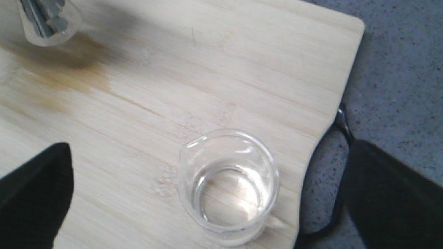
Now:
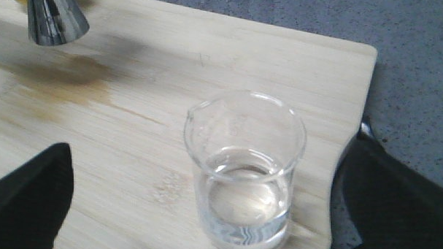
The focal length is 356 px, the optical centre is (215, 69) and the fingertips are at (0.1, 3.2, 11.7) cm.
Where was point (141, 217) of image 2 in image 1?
[145, 209]
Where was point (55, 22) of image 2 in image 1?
[46, 26]
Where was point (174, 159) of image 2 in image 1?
[171, 153]
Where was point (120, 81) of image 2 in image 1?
[117, 64]
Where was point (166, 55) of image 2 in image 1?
[160, 31]
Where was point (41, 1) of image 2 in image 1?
[30, 9]
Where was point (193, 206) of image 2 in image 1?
[189, 202]
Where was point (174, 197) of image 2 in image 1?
[173, 191]
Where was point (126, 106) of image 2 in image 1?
[126, 94]
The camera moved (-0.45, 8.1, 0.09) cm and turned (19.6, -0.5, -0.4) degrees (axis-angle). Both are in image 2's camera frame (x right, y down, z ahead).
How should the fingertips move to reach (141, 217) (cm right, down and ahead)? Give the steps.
Match in image 1: (145, 209)
Lens distortion: small
Without the rotation = (145, 209) rotated by (-19.6, 0.5, 0.4) degrees = (131, 378)
Parallax in y = 378 - 217 = 161 px
Pixels from centre = 378 - 69 = 309 px
Depth = (focal length * move down - pixels from centre * move ahead) / parallax = (356 * 8.1 - 309 * 0.09) / 161 = (2883.6 - 27.81) / 161 = 2855.79 / 161 = 17.7 cm
Right of the camera = (x - centre x) * depth / focal length = (141 - 215) * 17.7 / 356 = -3.7 cm
Down from the camera = (y - centre y) * depth / focal length = (217 - 69) * 17.7 / 356 = 7.4 cm
From the fingertips = (right, down, depth) - fingertips = (-3.7, 7.4, 17.7) - (0.1, 3.2, 11.7) = (-3.8, 4.2, 6.0) cm
Would the fingertips close on that exact spot? no
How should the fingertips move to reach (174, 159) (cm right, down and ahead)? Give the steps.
Match in image 1: (171, 153)
Lens distortion: small
Without the rotation = (171, 153) rotated by (-19.6, 0.5, 0.4) degrees = (166, 299)
Parallax in y = 299 - 159 = 140 px
Pixels from centre = 299 - 69 = 230 px
Depth = (focal length * move down - pixels from centre * move ahead) / parallax = (356 * 8.1 - 230 * 0.09) / 140 = (2883.6 - 20.7) / 140 = 2862.9 / 140 = 20.4 cm
Right of the camera = (x - centre x) * depth / focal length = (174 - 215) * 20.4 / 356 = -2.3 cm
Down from the camera = (y - centre y) * depth / focal length = (159 - 69) * 20.4 / 356 = 5.2 cm
From the fingertips = (right, down, depth) - fingertips = (-2.3, 5.2, 20.4) - (0.1, 3.2, 11.7) = (-2.4, 2.0, 8.7) cm
Would the fingertips close on that exact spot? no
